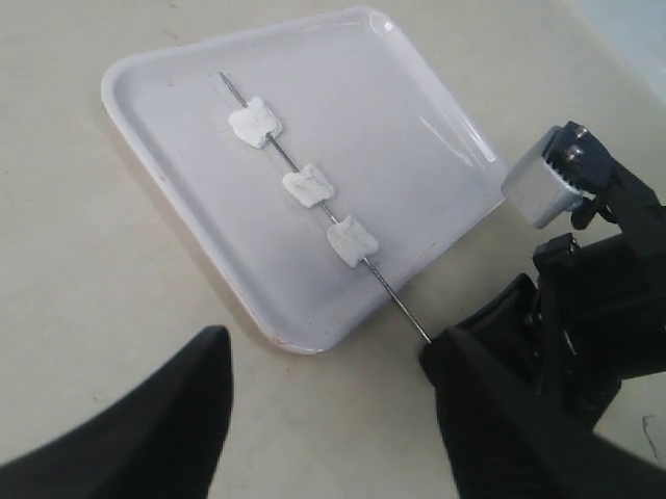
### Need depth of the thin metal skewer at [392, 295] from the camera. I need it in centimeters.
Roughly 30.5 cm.

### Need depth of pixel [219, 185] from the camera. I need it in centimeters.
Roughly 28.4 cm.

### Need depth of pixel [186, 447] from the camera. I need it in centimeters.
Roughly 8.8 cm.

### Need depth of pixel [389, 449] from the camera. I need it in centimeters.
Roughly 26.7 cm.

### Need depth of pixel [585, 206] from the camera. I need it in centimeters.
Roughly 23.9 cm.

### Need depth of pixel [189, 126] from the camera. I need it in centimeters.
Roughly 29.2 cm.

